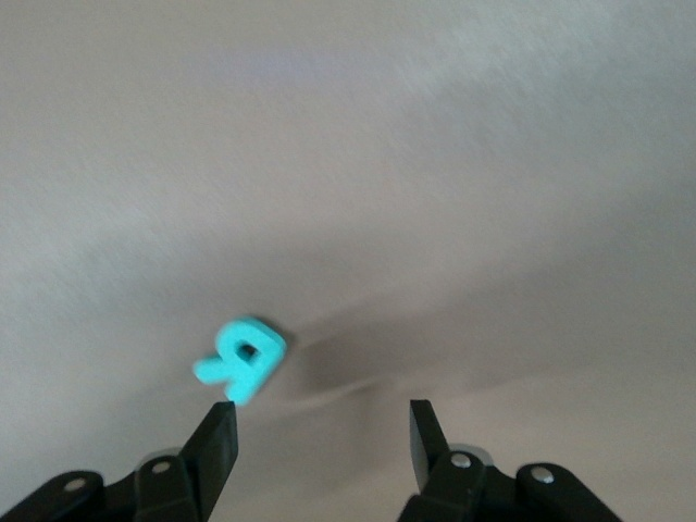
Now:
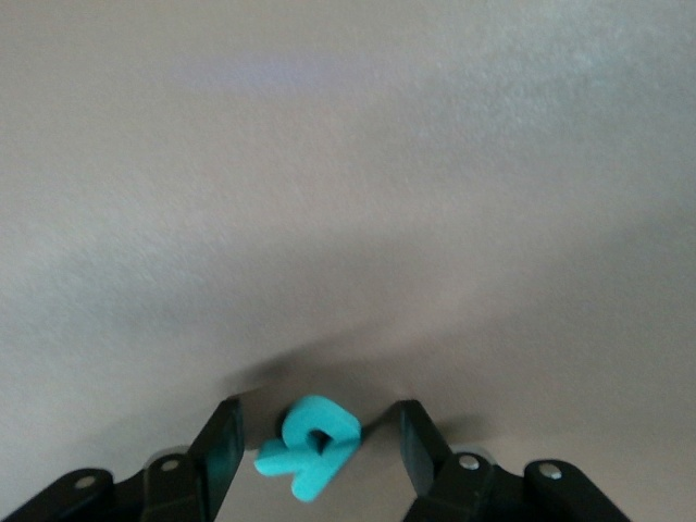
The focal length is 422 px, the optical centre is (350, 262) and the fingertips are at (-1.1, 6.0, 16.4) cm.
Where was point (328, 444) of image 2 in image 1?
[255, 356]
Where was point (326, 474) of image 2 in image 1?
[255, 382]
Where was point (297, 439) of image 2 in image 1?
[228, 350]
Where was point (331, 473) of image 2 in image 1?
[259, 381]
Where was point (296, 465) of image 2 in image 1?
[230, 375]
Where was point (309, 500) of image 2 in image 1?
[241, 404]
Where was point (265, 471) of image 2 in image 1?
[204, 379]
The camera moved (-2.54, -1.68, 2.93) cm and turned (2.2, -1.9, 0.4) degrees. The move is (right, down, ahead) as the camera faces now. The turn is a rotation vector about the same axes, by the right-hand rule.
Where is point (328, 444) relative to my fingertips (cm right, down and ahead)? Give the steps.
In image 1: (255, 356)
Lens distortion: small
Without the rotation = (255, 356) rotated by (-2.2, 1.9, -0.4) degrees = (269, 373)
Shift in y = 373 - 444 = -71 px
Pixels from centre = 373 - 262 = 111 px
Depth = (focal length * move down - pixels from centre * move ahead) / shift = (422 * (-1.68) - 111 * 2.93) / (-71) = (-708.96 - 325.23) / (-71) = -1034.19 / (-71) = 14.6 cm
Right of the camera = (x - centre x) * depth / focal length = (328 - 350) * 14.6 / 422 = -0.8 cm
Down from the camera = (y - centre y) * depth / focal length = (444 - 262) * 14.6 / 422 = 6.3 cm
Offset = (right, down, depth) - fingertips = (-0.8, 6.3, 14.6) - (-1.1, 6.0, 16.4) = (0.3, 0.3, -1.8) cm
Would the fingertips close on that exact spot? yes
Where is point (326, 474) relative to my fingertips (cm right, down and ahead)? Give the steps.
In image 1: (255, 382)
Lens distortion: small
Without the rotation = (255, 382) rotated by (-2.2, 1.9, -0.4) degrees = (269, 399)
Shift in y = 399 - 474 = -75 px
Pixels from centre = 399 - 262 = 137 px
Depth = (focal length * move down - pixels from centre * move ahead) / shift = (422 * (-1.68) - 137 * 2.93) / (-75) = (-708.96 - 401.41) / (-75) = -1110.37 / (-75) = 14.8 cm
Right of the camera = (x - centre x) * depth / focal length = (326 - 350) * 14.8 / 422 = -0.8 cm
Down from the camera = (y - centre y) * depth / focal length = (474 - 262) * 14.8 / 422 = 7.4 cm
Offset = (right, down, depth) - fingertips = (-0.8, 7.4, 14.8) - (-1.1, 6.0, 16.4) = (0.3, 1.4, -1.6) cm
Would the fingertips close on that exact spot? maybe
